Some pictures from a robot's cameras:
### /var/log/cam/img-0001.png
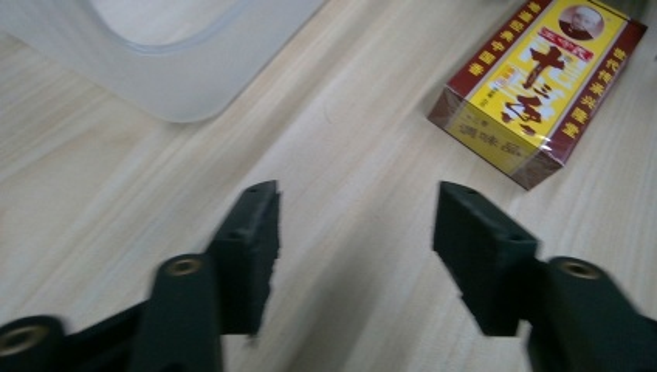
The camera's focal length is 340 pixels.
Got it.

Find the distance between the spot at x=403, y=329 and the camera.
Somewhere near 0.123 m.
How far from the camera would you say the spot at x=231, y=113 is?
Estimated at 0.157 m.
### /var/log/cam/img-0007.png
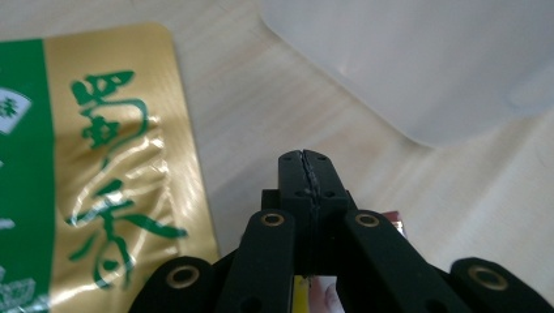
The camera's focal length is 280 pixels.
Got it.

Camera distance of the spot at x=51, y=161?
About 0.120 m from the camera.
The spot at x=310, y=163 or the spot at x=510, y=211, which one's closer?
Looks like the spot at x=310, y=163.
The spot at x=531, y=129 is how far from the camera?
It's roughly 0.150 m from the lens.
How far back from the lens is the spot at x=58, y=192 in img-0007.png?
0.115 m, roughly.
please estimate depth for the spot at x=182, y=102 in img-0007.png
Its depth is about 0.137 m.
